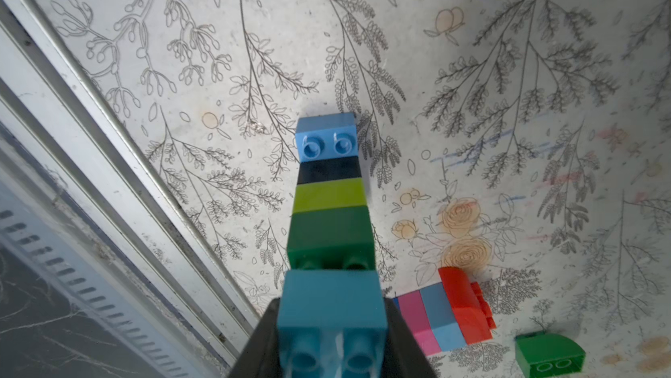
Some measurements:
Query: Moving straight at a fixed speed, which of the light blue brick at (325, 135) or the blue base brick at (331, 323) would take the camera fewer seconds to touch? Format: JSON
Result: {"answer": "the blue base brick"}
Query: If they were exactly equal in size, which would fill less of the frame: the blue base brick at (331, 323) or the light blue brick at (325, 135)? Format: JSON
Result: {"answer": "the light blue brick"}
